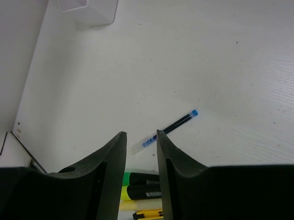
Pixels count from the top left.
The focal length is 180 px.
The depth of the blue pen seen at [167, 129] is thirty centimetres.
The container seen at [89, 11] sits thirty-five centimetres from the camera.
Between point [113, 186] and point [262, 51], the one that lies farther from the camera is point [262, 51].
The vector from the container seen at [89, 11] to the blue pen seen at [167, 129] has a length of twenty-seven centimetres.
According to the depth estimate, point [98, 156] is nine centimetres from the camera.
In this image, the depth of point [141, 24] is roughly thirty-five centimetres.
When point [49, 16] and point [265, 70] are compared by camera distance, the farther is point [49, 16].
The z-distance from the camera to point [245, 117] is twenty-four centimetres.
